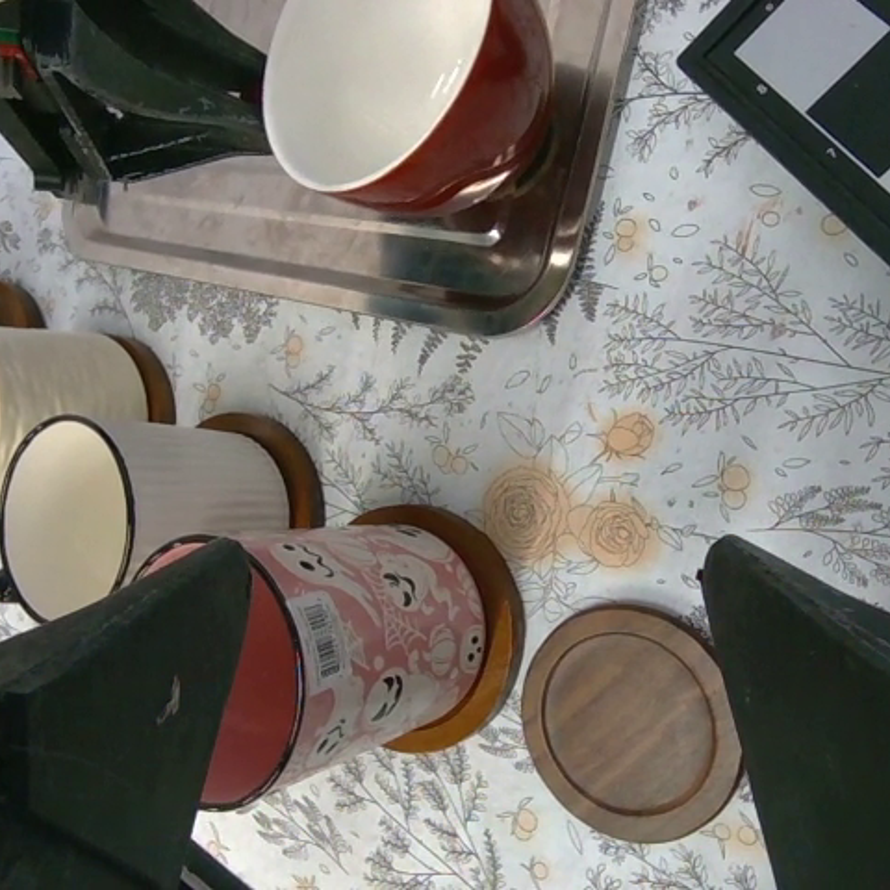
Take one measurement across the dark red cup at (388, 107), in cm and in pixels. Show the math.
True size ≈ 11.1 cm
Edges: (264, 107), (549, 107)
Size in the image = 549 - 264 = 285 px
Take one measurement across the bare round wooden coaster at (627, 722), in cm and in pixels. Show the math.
True size ≈ 8.9 cm
Edges: (597, 608), (658, 840)
Size in the image = √((658 - 597)² + (840 - 608)²) = 240 px
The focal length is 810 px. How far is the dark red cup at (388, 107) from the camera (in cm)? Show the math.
Depth = focal length × true size / size in the image = 810 × 11.1 / 285 = 31.5 cm
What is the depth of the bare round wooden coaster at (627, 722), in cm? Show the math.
Depth = focal length × true size / size in the image = 810 × 8.9 / 240 = 30.0 cm
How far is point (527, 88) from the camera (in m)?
0.301
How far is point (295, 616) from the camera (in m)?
0.238
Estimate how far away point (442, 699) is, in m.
0.311
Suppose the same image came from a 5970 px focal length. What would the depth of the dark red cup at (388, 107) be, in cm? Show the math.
Depth = focal length × true size / size in the image = 5970 × 11.1 / 285 = 232.5 cm
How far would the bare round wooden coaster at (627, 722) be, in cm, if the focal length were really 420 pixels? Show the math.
Depth = focal length × true size / size in the image = 420 × 8.9 / 240 = 15.6 cm
